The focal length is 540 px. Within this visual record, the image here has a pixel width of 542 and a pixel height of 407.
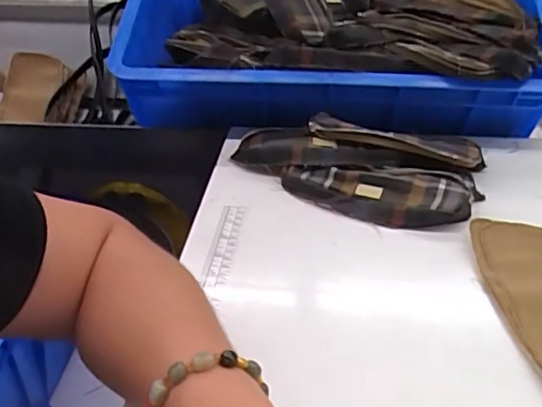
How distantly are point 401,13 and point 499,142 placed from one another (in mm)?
186

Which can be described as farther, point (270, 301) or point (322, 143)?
point (322, 143)

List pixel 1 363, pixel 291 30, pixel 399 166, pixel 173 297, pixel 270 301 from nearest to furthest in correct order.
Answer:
pixel 173 297, pixel 270 301, pixel 399 166, pixel 1 363, pixel 291 30

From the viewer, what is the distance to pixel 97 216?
392 millimetres

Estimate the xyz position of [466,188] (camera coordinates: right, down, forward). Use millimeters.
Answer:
(186, -14, 515)

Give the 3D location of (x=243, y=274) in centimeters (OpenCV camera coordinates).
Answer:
(-2.4, 6.1, 46.9)

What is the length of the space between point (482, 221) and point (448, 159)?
0.271ft

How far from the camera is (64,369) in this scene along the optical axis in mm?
762

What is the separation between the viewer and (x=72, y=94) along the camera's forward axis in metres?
0.830

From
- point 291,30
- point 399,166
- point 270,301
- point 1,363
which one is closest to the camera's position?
point 270,301

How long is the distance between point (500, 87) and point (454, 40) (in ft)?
0.232

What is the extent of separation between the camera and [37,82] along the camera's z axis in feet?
2.690

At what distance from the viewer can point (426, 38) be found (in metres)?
0.602

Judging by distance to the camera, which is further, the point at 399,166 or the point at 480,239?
the point at 399,166

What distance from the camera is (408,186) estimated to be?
52.5cm

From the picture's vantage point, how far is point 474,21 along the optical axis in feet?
1.929

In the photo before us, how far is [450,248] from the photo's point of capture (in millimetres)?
478

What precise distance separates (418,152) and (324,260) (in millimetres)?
165

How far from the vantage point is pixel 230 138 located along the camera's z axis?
2.123 feet

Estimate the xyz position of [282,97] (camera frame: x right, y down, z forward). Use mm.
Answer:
(13, -121, 619)

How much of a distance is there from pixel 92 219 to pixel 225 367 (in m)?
0.159

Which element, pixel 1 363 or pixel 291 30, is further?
pixel 291 30

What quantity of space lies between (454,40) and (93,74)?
0.553 m
